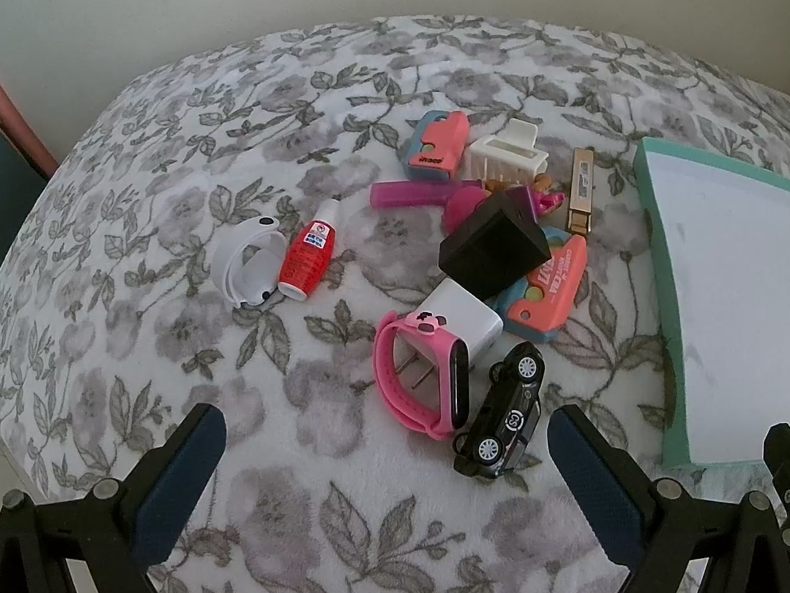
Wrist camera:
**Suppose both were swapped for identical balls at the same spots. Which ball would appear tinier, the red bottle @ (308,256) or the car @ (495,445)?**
the red bottle

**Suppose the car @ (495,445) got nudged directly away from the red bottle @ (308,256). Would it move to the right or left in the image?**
right

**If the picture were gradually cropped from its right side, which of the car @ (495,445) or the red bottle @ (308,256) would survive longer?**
the red bottle

